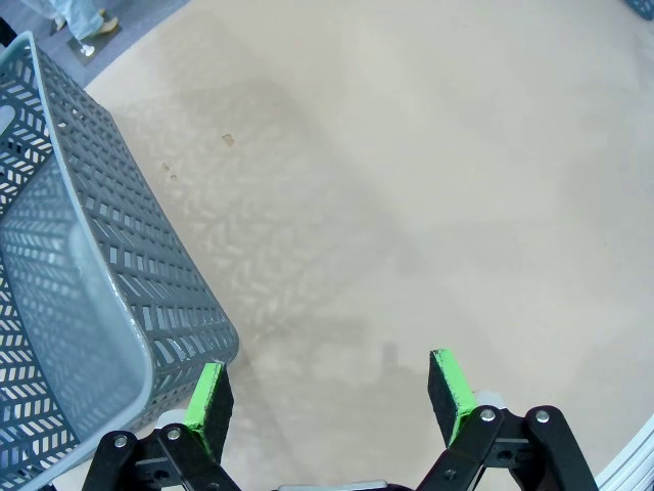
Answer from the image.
1. Does the spot at (114,210) fall at a range of less than 41 cm from the camera? (Y/N)
Y
2. Tell me the distance between the spot at (135,398) and the spot at (261,430). Answer in a sentence.
Measured in 3D, the distance from the spot at (135,398) to the spot at (261,430) is 10.8 cm.
3. Farther one, the spot at (254,123) or the spot at (272,449)? Answer in a sentence.
Seen from the camera, of the spot at (254,123) and the spot at (272,449) the further one is the spot at (254,123).
4. What distance separates the spot at (261,430) from the camera? Answer in a sentence.
The photo places the spot at (261,430) at a depth of 24.1 cm.
5. Is the spot at (135,398) in excess of 10 cm from the lens? (Y/N)
Y
6. Please tell me the depth of the spot at (247,235) as seen from the camera. Answer in a sentence.
The distance between the camera and the spot at (247,235) comes out to 26.4 cm.
7. What depth would a depth sensor at the camera report for the spot at (278,472)? Answer in a sentence.
The photo places the spot at (278,472) at a depth of 23.4 cm.
